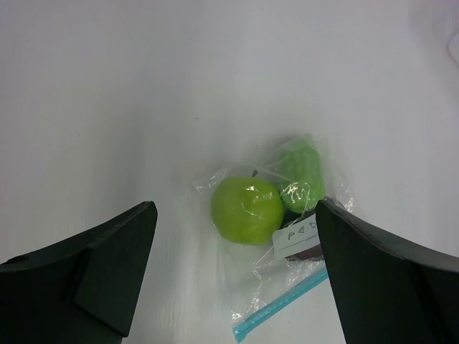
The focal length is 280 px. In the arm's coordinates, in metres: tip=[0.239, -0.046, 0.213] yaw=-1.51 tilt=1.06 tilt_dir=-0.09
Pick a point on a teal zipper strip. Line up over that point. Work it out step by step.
Teal zipper strip: at (241, 330)
Where the gripper would land: (194, 214)
Gap right in the picture: about 0.042 m
Gap up in the picture: about -0.115 m
Picture right, in the arm's axes = (cos(yaw), sin(yaw)) = (cos(-1.51), sin(-1.51)) = (0.061, -0.998)
Picture up, in the arm's axes = (-sin(yaw), cos(yaw)) = (0.998, 0.061)
Move = gap right * picture right + gap up * picture up = 0.042 * (0.061, -0.998) + (-0.115) * (0.998, 0.061) = (-0.112, -0.049) m
Goal = tip + move = (0.239, -0.046) + (-0.112, -0.049) = (0.127, -0.095) m
Distance to move = sqrt((-0.112)^2 + (-0.049)^2) = 0.122 m
Already lined up (within 0.02 m)? 0.122 >= 0.02, so no
